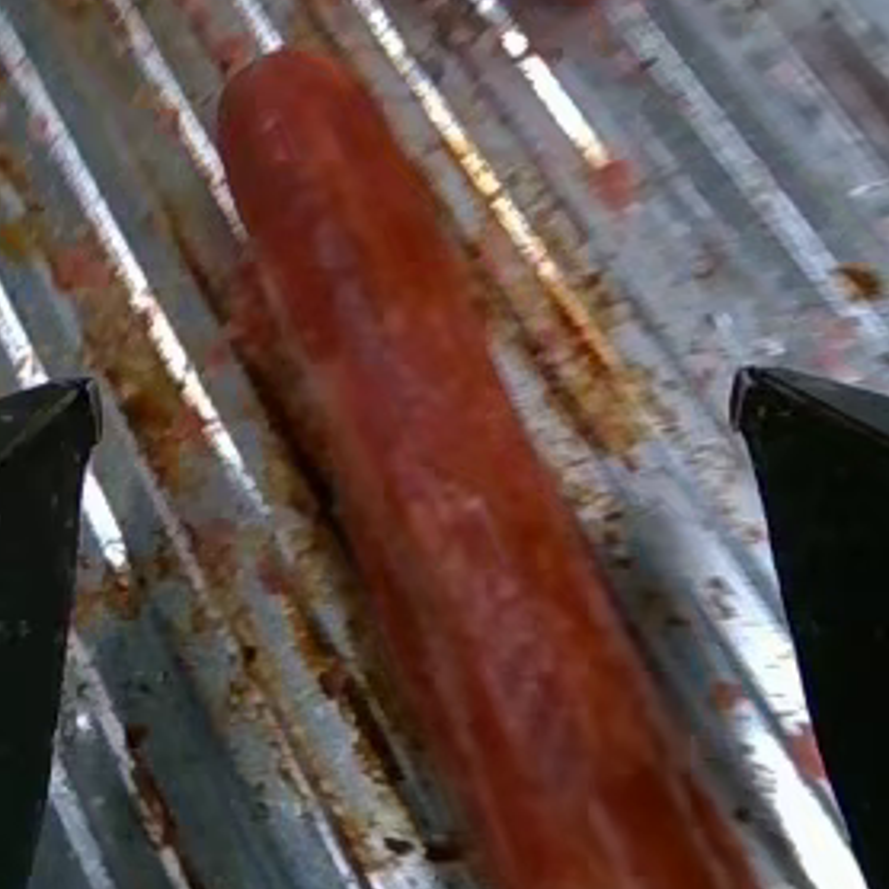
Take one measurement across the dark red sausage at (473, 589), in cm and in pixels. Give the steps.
True span ~ 2.0 cm
Edge pixels: (372, 638), (586, 537)
Span in the image = sqrt((586 - 372)**2 + (638 - 537)**2) = 237 px
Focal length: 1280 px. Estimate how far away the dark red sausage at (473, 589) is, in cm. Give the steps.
Depth = focal length * true span / span in the image = 1280 * 2.0 / 237 = 10.8 cm
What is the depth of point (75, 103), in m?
0.123
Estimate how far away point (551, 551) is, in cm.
10.0
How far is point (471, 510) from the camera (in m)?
0.101
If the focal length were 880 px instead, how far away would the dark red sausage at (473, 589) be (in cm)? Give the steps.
Depth = focal length * true span / span in the image = 880 * 2.0 / 237 = 7.4 cm
